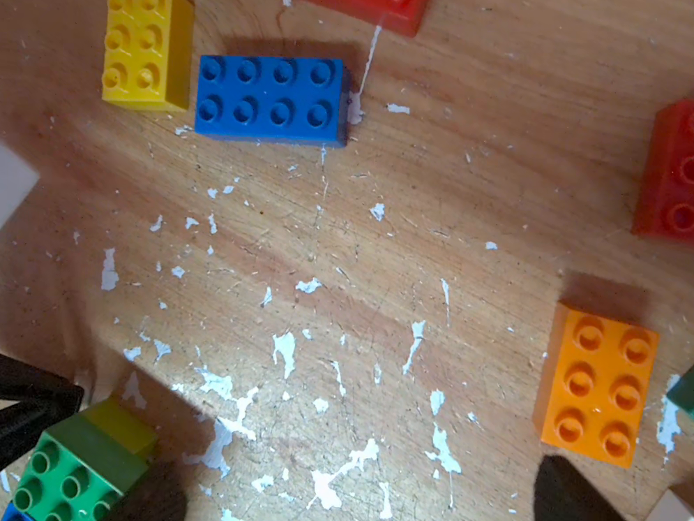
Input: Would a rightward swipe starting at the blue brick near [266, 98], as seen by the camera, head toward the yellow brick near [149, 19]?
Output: no
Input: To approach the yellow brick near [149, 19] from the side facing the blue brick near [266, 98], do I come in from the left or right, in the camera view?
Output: right
